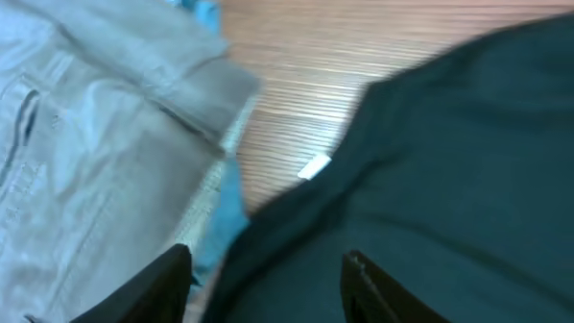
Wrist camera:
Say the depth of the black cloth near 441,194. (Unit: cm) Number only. 24.9
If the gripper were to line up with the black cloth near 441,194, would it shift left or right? right
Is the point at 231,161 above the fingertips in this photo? yes
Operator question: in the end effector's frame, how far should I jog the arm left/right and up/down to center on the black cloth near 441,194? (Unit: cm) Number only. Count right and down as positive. (14.0, 6.9)
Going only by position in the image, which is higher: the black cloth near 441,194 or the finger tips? the black cloth near 441,194
